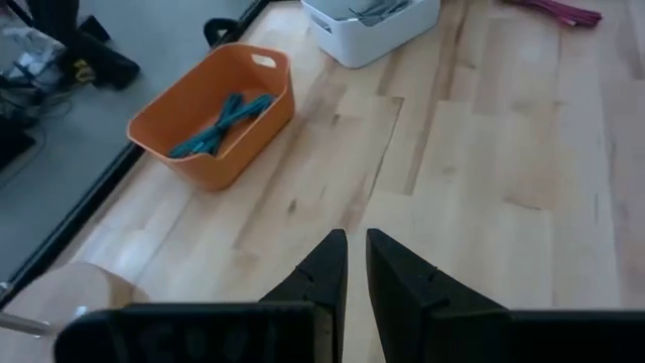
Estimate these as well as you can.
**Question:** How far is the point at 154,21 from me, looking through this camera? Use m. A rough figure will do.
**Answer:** 2.9 m

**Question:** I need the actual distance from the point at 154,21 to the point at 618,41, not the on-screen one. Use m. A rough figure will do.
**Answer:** 3.4 m

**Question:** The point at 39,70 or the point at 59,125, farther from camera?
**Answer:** the point at 39,70

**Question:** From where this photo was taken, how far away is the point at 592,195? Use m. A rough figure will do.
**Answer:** 0.3 m

